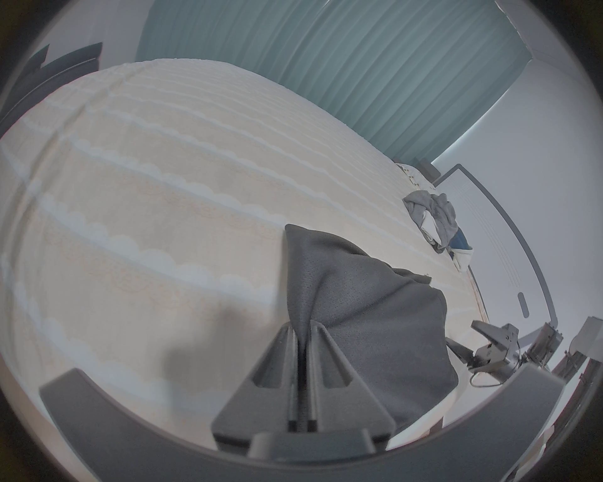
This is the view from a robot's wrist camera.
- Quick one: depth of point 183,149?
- About 147 mm.
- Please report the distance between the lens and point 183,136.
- Roughly 155 mm.
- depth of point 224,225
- I'd say 131 mm.
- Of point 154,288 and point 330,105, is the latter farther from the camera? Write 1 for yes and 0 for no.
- 1
